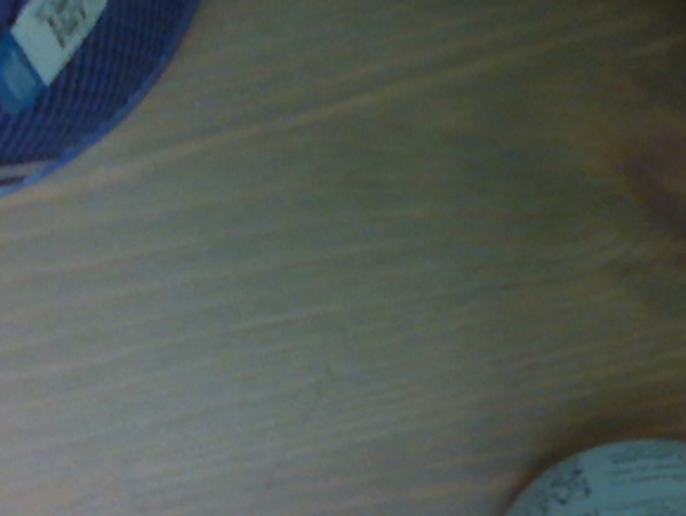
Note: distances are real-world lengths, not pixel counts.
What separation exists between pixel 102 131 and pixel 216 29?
0.032 meters

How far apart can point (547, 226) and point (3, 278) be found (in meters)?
0.097

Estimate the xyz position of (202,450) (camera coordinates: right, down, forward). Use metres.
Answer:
(-0.025, 0.035, 0.264)

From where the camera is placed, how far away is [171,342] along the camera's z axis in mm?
262

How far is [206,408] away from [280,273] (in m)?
0.028

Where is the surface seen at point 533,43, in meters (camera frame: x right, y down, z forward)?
(0.034, -0.038, 0.254)

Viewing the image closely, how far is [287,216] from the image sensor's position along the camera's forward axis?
25.8 cm

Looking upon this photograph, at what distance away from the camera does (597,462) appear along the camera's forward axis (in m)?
0.247

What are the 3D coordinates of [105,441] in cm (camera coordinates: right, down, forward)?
(-4.2, 3.3, 26.4)

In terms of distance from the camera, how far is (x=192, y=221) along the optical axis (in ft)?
0.850

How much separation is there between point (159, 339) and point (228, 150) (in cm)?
3.6

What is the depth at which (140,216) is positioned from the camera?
0.259 metres

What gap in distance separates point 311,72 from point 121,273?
0.162ft

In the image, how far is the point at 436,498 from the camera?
263 mm

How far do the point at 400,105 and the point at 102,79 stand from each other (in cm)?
6.6

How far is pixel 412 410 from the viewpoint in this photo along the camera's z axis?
0.859 feet

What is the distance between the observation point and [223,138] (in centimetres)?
25.7

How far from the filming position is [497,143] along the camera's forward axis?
0.839ft
